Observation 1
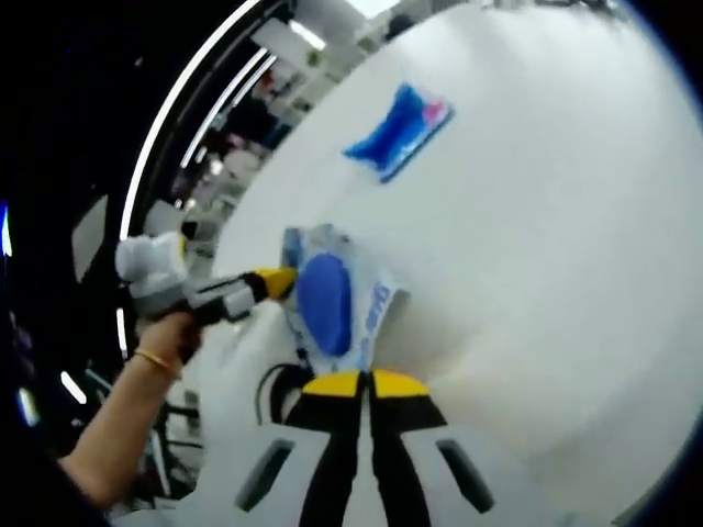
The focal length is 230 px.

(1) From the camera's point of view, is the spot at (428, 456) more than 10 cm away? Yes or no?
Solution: No
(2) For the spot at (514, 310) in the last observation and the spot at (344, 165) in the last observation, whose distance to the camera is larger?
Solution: The spot at (344, 165) in the last observation
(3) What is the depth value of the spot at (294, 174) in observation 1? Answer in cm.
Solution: Approximately 49.5 cm
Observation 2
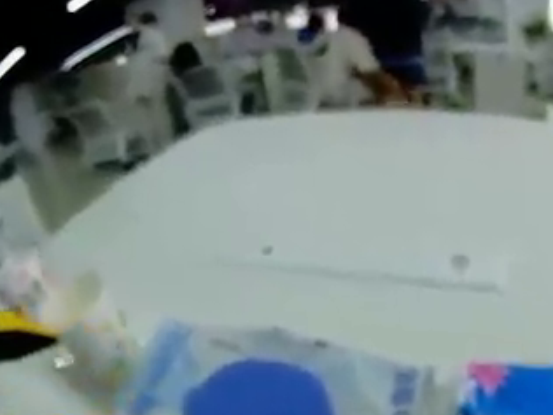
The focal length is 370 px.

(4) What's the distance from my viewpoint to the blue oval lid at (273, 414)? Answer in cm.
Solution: Approximately 20.6 cm
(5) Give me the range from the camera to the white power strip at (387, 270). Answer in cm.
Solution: Approximately 32.4 cm
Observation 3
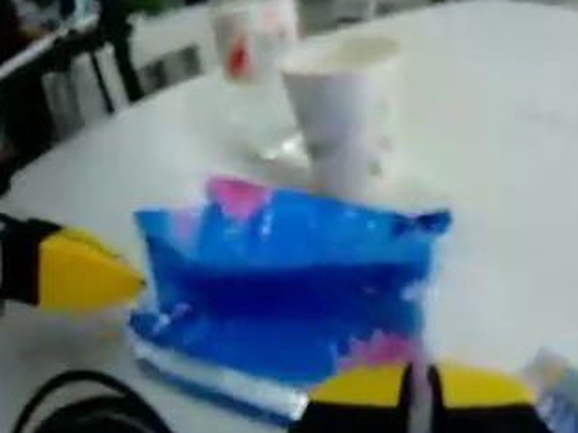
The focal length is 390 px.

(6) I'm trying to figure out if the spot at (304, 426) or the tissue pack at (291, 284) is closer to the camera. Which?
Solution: The spot at (304, 426)
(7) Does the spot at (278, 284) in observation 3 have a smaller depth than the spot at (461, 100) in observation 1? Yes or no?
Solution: Yes
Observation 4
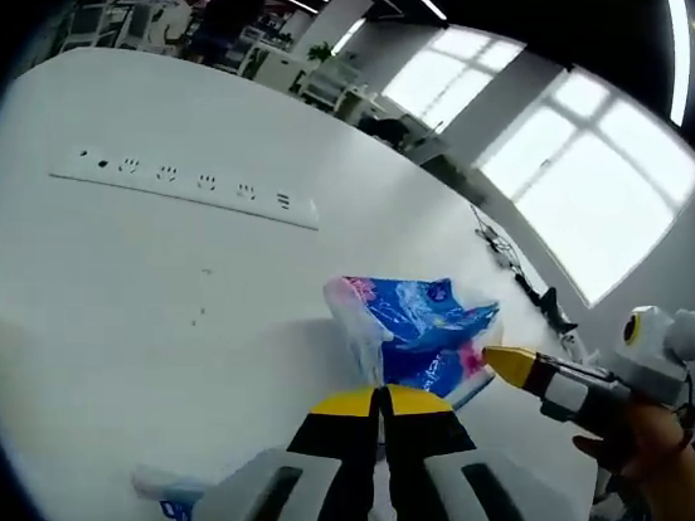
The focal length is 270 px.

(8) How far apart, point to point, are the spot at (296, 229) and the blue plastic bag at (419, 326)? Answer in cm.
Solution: Approximately 15.3 cm
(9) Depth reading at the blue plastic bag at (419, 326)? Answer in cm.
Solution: Approximately 14.9 cm
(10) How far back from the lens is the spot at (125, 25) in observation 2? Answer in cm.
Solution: Approximately 395.6 cm
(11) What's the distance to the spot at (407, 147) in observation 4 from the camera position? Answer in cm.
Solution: Approximately 213.8 cm
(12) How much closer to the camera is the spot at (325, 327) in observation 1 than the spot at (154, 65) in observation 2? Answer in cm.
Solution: 286.7 cm
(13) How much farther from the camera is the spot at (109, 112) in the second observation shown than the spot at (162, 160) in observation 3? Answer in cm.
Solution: 237.2 cm
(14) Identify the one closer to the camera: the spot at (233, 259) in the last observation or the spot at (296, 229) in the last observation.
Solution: The spot at (233, 259) in the last observation
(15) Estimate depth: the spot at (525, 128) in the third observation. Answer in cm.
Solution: Approximately 24.4 cm
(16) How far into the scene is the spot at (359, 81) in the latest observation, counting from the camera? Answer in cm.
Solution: Approximately 255.9 cm
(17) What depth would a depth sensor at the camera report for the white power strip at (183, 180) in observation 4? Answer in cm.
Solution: Approximately 20.4 cm
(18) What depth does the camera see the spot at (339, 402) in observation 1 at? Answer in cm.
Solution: Approximately 7.7 cm
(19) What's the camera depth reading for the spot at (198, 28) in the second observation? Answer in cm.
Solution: Approximately 383.8 cm
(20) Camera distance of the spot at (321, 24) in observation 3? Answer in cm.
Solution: Approximately 327.9 cm
